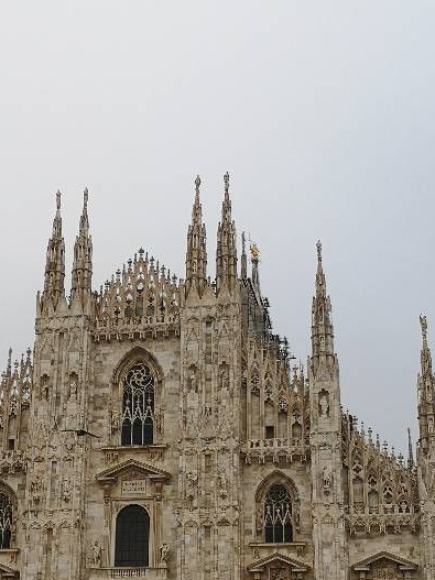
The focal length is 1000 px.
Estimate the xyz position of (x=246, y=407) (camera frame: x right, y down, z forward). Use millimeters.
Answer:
(1287, 5301, 44667)

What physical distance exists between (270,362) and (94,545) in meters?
11.4

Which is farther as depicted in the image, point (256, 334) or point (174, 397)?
point (256, 334)

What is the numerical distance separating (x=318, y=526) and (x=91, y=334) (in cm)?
1422

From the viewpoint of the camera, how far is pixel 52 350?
46.6 metres

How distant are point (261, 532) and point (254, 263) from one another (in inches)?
1118

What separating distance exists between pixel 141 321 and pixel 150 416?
4601 mm

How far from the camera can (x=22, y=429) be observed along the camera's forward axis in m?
46.1

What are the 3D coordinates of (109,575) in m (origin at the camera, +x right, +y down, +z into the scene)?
(-4.63, 12.30, 41.80)

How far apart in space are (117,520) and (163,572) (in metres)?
3.61

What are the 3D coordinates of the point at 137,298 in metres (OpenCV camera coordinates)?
(-3.87, 0.44, 47.97)

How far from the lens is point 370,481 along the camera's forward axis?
138ft

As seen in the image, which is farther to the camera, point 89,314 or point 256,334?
point 256,334

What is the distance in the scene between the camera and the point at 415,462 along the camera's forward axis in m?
41.9

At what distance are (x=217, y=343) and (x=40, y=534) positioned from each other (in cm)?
1168

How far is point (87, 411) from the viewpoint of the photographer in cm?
4531

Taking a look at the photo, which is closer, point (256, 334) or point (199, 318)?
point (199, 318)

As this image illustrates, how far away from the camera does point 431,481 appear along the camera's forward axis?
1600 inches

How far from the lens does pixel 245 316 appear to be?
160 ft

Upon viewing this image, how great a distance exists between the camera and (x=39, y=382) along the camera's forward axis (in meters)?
46.1

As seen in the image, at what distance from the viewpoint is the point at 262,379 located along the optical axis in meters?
45.0
